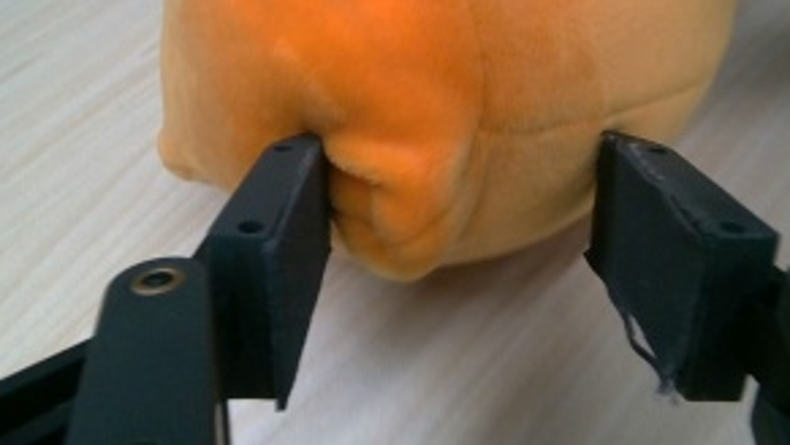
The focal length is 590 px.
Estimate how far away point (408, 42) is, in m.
0.092
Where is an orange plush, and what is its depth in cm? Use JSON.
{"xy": [449, 6], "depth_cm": 10.0}
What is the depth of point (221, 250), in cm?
7.3
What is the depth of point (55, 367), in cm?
6.4
